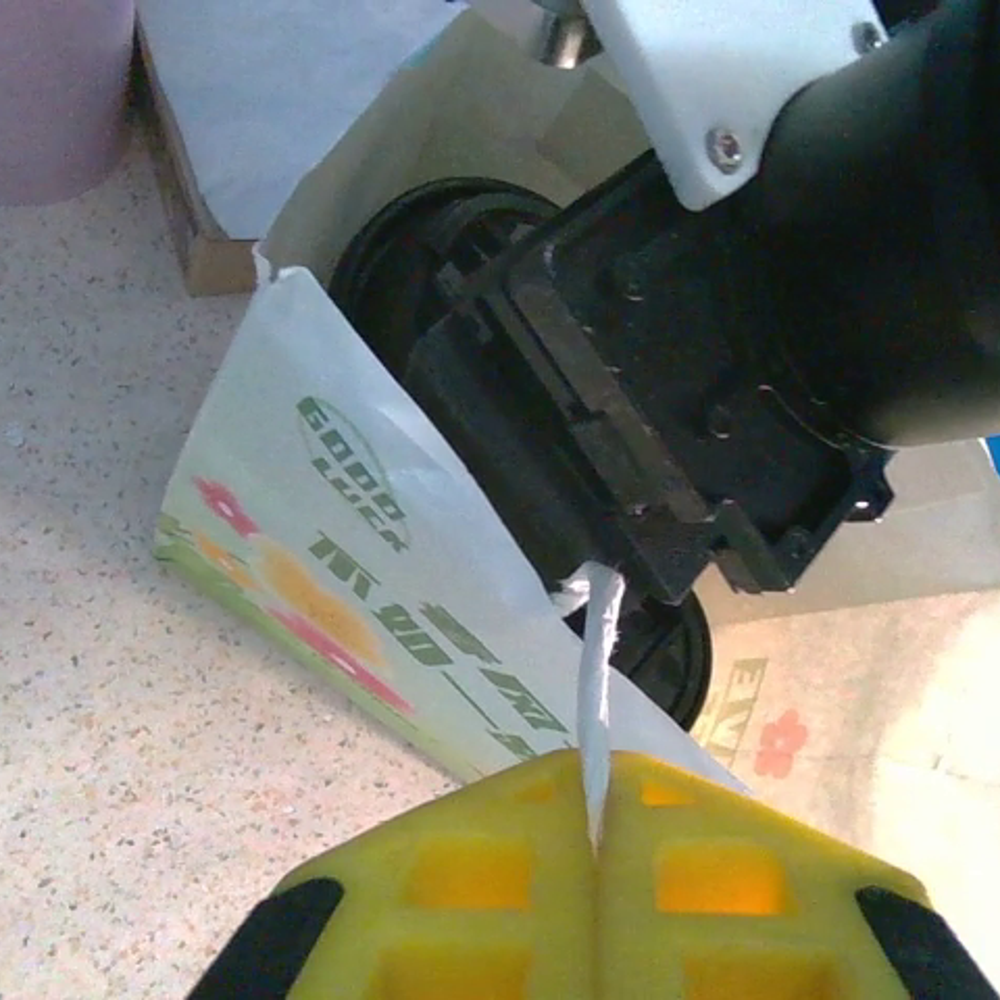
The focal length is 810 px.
Q: If the pink cup located at (x=21, y=94) were dragged vertically to the bottom of the photo, would the bottom-right quarter contain it?
A: no
Q: Suppose someone exchanges the positions of the pink cup located at (x=21, y=94) and the lid located at (x=405, y=246); where would the pink cup located at (x=21, y=94) sit relative to the lid located at (x=405, y=246) in the photo, right or left?
A: right
Q: In the OpenGL convention, where the camera looks down the negative z axis, which object has a z value nearer to zero, the pink cup located at (x=21, y=94) or the lid located at (x=405, y=246)?
A: the lid
Q: From the wrist camera's view, which side of the lid located at (x=405, y=246) faces toward the gripper: right or left?
A: right
Q: Would the lid located at (x=405, y=246) need a longer hook than the pink cup located at (x=21, y=94) to pull it in to the camera?
A: no
